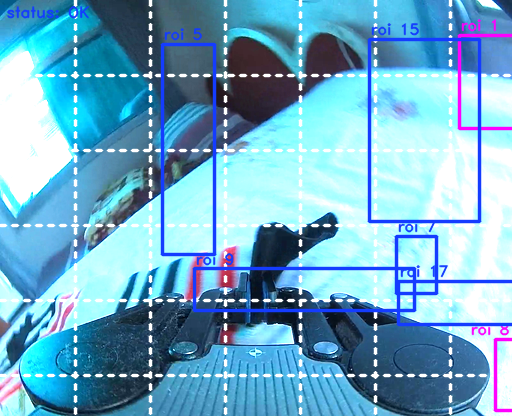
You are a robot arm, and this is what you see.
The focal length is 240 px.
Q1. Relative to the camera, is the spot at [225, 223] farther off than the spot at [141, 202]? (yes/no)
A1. no

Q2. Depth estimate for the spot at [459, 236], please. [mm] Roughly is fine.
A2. 127 millimeters

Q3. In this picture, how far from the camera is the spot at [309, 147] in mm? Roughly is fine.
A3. 314 millimeters

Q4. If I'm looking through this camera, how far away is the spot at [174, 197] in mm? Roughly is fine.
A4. 394 millimeters

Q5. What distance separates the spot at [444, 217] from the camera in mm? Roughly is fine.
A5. 144 millimeters

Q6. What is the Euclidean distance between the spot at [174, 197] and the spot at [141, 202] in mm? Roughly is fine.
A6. 846 millimeters

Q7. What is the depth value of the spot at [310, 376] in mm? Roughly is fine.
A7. 46 millimeters

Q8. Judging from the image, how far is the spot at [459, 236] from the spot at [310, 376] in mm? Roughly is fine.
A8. 161 millimeters

